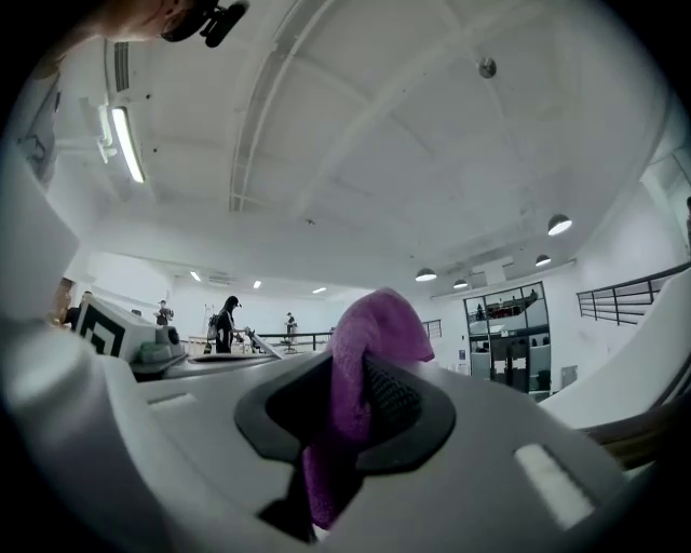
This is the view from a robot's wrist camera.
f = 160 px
What distance is the spot at (334, 197) from the camera at?
3.07 m
Depth reading at the spot at (266, 169)?
2.17 m
How far does the spot at (308, 264) lie from the point of view of this shot?
3.58 m
What's the depth to the spot at (371, 223)?
3.91 m
